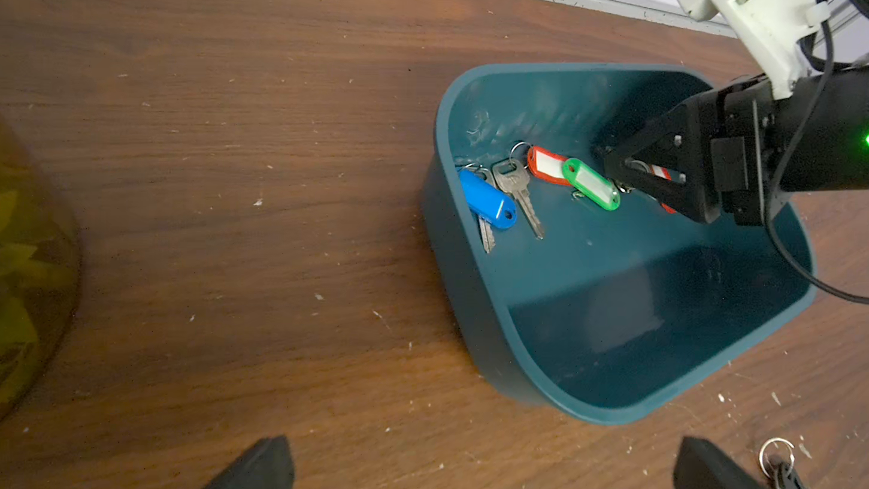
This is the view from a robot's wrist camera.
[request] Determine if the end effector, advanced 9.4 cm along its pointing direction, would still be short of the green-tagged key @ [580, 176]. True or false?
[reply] true
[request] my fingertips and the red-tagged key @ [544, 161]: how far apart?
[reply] 20.4 cm
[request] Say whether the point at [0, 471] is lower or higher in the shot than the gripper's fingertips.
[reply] lower
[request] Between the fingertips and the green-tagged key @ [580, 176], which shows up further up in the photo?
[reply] the green-tagged key @ [580, 176]
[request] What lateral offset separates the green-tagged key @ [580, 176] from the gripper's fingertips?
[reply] 7.3 cm to the right
